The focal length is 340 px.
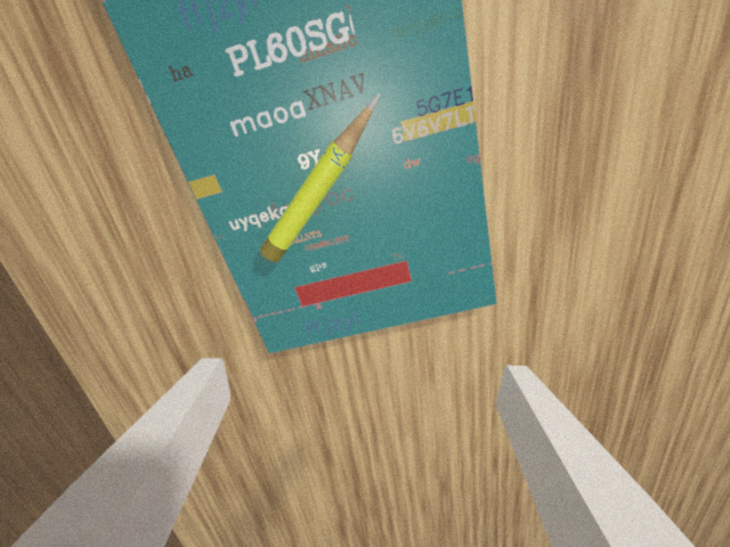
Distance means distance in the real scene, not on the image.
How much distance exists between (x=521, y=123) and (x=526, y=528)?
33.9 cm

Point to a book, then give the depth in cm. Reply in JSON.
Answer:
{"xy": [277, 120], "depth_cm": 15.4}

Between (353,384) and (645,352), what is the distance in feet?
0.632

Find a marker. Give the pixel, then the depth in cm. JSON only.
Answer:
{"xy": [316, 187], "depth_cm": 15.6}

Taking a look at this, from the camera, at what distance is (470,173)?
0.539 feet

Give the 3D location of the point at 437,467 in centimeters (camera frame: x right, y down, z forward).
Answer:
(5.8, 15.4, 27.1)

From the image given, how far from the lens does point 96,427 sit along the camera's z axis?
4.241 feet

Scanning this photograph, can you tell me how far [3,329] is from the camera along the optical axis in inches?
43.47

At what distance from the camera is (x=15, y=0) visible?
0.145m

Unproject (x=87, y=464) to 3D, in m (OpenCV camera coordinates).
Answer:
(-1.122, 0.772, 1.381)

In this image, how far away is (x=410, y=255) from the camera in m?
0.182

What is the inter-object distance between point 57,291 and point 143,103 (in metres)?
0.128

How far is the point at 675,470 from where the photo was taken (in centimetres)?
27.2

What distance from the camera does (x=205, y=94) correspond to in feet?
0.492

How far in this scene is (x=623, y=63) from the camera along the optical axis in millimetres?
154

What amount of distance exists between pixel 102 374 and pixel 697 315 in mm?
386

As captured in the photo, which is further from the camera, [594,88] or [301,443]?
[301,443]

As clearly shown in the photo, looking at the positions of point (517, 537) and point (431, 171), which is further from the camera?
point (517, 537)
